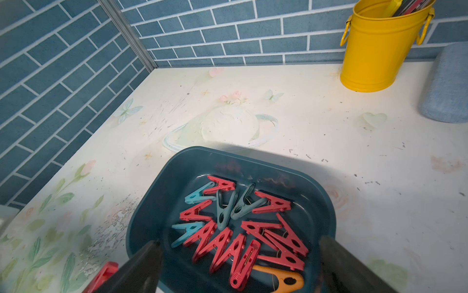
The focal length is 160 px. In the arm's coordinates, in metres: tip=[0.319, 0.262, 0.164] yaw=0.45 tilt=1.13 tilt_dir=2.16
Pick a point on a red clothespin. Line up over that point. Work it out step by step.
Red clothespin: pixel (280, 204)
Where the gripper would land: (270, 267)
Gap right in the picture ≈ 0.023 m
Gap up in the picture ≈ 0.071 m
Picture right, in the arm's axes = (cos(yaw), sin(yaw)) = (cos(0.45), sin(0.45)) = (0.900, 0.435)
Picture up, in the arm's axes = (-sin(yaw), cos(yaw)) = (-0.435, 0.900)
Move = gap right × picture right + gap up × picture up = 0.023 × (0.900, 0.435) + 0.071 × (-0.435, 0.900) = (-0.010, 0.074) m
Goal = tip + move = (0.319, 0.262) + (-0.010, 0.074) = (0.309, 0.336) m
Length of the move = √((-0.010)² + 0.074²) = 0.075 m
Lined up before moving (within 0.02 m)? 0.075 ≥ 0.02, so no
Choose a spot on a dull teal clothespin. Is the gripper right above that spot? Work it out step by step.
Dull teal clothespin: pixel (190, 227)
Where the gripper would land: (270, 267)
Gap right in the picture ≈ -0.117 m
Gap up in the picture ≈ 0.051 m
Picture right, in the arm's axes = (cos(yaw), sin(yaw)) = (cos(0.45), sin(0.45)) = (0.900, 0.435)
Picture up, in the arm's axes = (-sin(yaw), cos(yaw)) = (-0.435, 0.900)
Move = gap right × picture right + gap up × picture up = -0.117 × (0.900, 0.435) + 0.051 × (-0.435, 0.900) = (-0.127, -0.005) m
Goal = tip + move = (0.319, 0.262) + (-0.127, -0.005) = (0.192, 0.257) m
Length of the move = √((-0.127)² + (-0.005)²) = 0.127 m
Lined up (within 0.02 m)? 0.127 ≥ 0.02, so no
